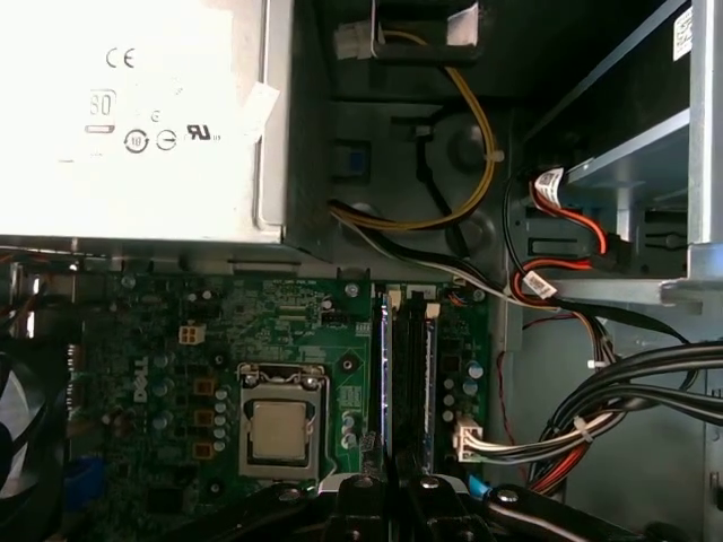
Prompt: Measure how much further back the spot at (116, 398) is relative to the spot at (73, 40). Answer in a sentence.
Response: The spot at (116, 398) is farther by 5.6 in.

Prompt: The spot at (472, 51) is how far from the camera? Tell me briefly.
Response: 4.7 in from the camera.

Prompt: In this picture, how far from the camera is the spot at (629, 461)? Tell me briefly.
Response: Around 10.9 in.

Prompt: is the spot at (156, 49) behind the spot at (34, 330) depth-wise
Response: no

